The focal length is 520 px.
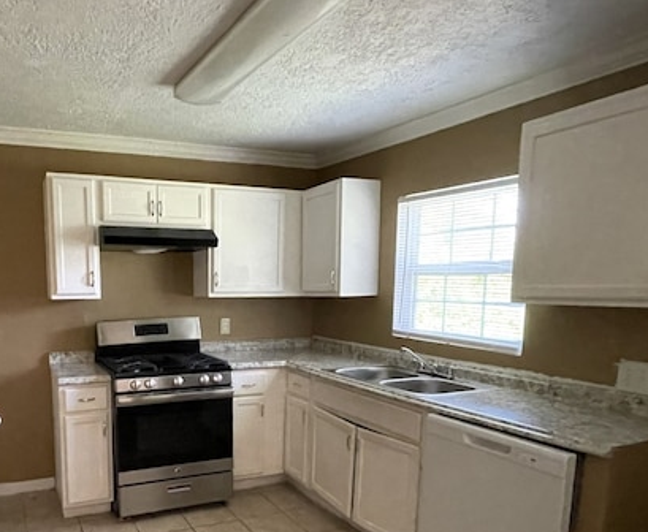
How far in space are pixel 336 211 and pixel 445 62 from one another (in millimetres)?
1367

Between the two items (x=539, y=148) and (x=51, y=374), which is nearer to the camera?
(x=539, y=148)

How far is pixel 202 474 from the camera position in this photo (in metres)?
3.23

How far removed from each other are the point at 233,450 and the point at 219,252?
1396 millimetres

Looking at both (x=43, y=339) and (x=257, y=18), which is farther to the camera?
(x=43, y=339)

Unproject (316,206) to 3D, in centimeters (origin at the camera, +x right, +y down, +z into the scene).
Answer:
(-7, -43, 388)

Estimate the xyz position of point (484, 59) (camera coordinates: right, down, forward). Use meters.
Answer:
(0.70, -0.90, 2.45)

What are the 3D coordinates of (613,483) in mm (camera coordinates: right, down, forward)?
(1004, 763, 1821)

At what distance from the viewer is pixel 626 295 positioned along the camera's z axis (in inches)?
80.7

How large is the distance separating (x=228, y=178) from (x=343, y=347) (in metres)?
1.61

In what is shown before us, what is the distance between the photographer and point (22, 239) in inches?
134

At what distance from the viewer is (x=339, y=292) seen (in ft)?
11.8

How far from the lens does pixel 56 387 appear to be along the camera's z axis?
9.90 ft

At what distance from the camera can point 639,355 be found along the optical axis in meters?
2.27

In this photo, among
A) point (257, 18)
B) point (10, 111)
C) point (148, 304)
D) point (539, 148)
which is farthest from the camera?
point (148, 304)

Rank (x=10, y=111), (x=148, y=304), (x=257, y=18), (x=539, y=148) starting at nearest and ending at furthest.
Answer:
(x=257, y=18)
(x=539, y=148)
(x=10, y=111)
(x=148, y=304)

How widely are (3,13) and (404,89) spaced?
6.01ft

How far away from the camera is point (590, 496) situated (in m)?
1.86

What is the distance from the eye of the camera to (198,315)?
396 cm

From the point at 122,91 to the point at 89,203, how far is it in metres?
0.91

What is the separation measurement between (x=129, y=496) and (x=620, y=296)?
2.82 metres

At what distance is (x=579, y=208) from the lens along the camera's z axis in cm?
223

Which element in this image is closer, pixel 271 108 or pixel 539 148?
pixel 539 148
